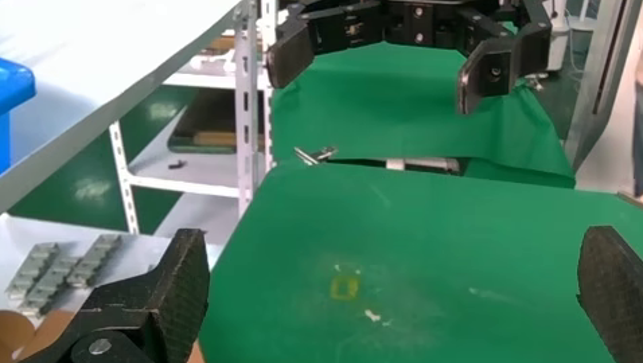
Prompt: How far is the surface at (x=210, y=167) located from the surface at (x=281, y=123) (meters)?
Response: 0.46 metres

Prompt: Now determine: the surface at (x=168, y=102) or the surface at (x=479, y=284), which is farther from the camera?
Response: the surface at (x=168, y=102)

Prompt: So how far away from us is the surface at (x=281, y=123) in this picture (meters)?
Response: 1.41 metres

Prompt: The surface at (x=24, y=191) or the surface at (x=479, y=164): which one is farther away from the camera?
Response: the surface at (x=479, y=164)

